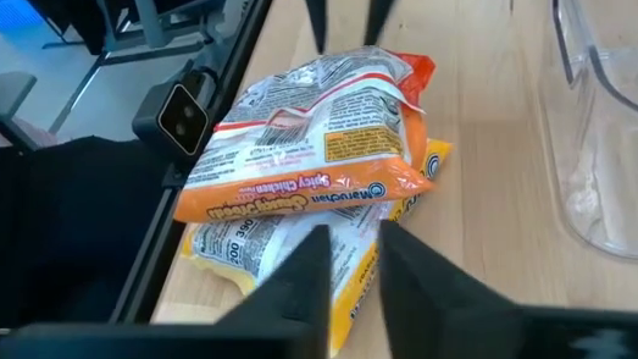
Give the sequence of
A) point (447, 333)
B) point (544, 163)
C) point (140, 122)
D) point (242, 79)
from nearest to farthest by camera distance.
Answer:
point (447, 333) → point (544, 163) → point (140, 122) → point (242, 79)

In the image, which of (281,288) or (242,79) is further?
(242,79)

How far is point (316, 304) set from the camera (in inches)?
2.52

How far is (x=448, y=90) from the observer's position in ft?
0.934

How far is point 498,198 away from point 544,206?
0.074ft

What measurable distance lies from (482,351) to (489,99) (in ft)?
0.817

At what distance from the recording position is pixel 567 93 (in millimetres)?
255

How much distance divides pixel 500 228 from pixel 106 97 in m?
2.116

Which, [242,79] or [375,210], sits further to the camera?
[242,79]

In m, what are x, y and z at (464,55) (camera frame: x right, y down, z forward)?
(0.110, -0.094, 0.301)

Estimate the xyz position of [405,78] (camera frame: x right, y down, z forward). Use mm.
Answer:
(47, -55, 217)

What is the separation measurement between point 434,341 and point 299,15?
15.14 inches

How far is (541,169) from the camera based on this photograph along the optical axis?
0.223 metres

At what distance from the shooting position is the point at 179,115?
0.293 metres

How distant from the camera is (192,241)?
0.239 metres

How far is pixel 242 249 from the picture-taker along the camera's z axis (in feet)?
0.699

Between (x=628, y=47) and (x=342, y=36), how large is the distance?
0.211m

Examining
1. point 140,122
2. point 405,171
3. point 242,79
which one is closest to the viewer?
point 405,171

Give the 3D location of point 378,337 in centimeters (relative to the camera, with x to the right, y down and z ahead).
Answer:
(2.8, 7.4, 18.8)

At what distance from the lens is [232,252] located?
0.216 m

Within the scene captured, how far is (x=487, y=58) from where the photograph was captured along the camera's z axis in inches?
11.50

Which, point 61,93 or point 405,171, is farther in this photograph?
point 61,93

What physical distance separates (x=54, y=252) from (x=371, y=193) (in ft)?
1.165
